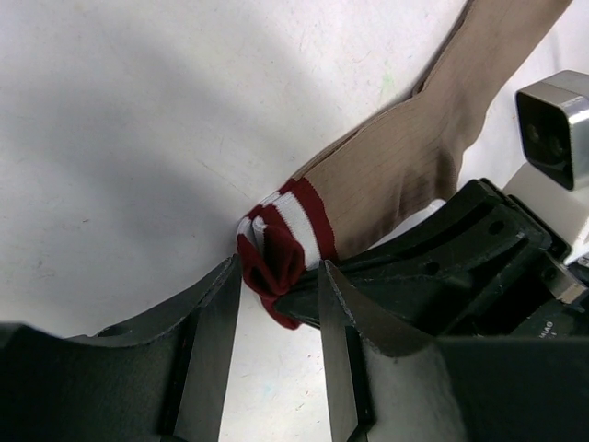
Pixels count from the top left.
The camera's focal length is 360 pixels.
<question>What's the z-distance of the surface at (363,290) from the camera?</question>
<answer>around 18.0cm</answer>
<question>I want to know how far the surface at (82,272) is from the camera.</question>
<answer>around 13.4cm</answer>
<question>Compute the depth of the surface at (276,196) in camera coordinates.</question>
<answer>around 17.4cm</answer>
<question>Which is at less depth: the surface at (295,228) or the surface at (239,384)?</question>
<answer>the surface at (295,228)</answer>
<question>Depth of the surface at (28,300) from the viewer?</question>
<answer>around 12.7cm</answer>
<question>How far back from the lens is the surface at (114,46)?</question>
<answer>around 11.0cm</answer>
